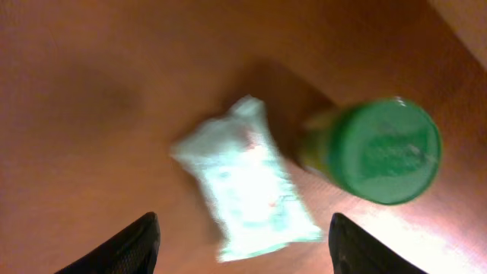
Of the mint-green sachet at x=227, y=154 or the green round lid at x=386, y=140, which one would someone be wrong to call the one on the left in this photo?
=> the green round lid
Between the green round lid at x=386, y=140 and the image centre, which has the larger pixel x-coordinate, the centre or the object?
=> the object
